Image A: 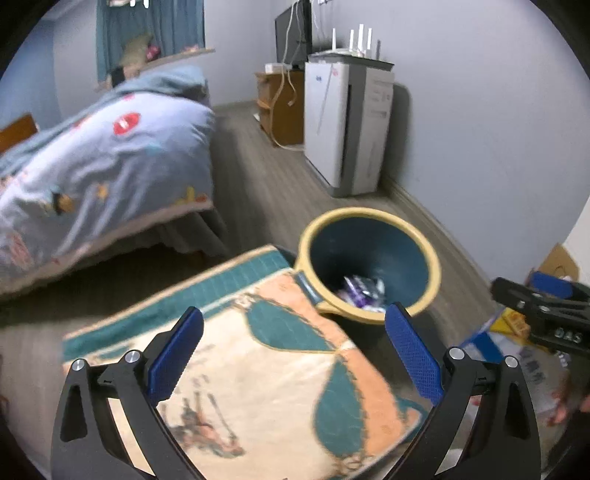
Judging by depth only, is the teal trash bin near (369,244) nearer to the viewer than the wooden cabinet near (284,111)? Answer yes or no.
yes
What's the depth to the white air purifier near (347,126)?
73.7 centimeters or so.
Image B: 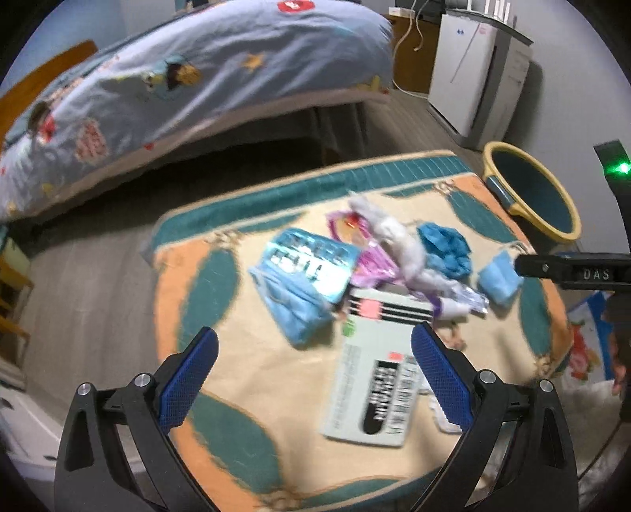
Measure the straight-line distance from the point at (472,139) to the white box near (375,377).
About 102.2 centimeters.
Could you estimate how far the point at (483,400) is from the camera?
Maybe 5.4 centimeters.
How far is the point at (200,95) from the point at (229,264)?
roughly 40.7 centimeters
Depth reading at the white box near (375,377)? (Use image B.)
Roughly 17.0 centimeters from the viewpoint.
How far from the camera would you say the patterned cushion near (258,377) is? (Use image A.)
Looks like 26.6 centimeters.
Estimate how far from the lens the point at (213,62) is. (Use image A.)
About 194.9 centimeters from the camera.
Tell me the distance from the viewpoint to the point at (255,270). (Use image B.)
I'd say 22.5 centimeters.
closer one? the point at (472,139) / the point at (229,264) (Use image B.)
The point at (229,264).
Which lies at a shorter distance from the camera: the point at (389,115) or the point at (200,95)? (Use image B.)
Closer: the point at (200,95)
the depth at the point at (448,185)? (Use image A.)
I'd say 64.5 centimeters.
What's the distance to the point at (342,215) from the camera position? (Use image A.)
Its depth is about 45.8 centimeters.
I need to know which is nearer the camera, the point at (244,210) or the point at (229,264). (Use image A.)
The point at (229,264) is nearer.
